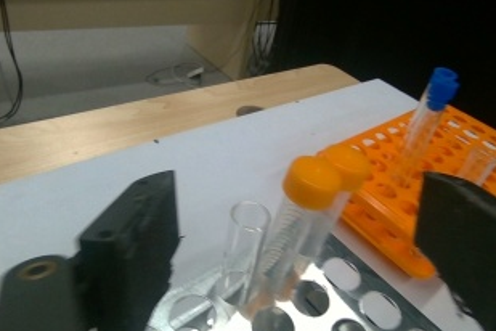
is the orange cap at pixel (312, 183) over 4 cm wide no
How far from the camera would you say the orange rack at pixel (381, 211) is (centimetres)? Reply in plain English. 25.5 cm.
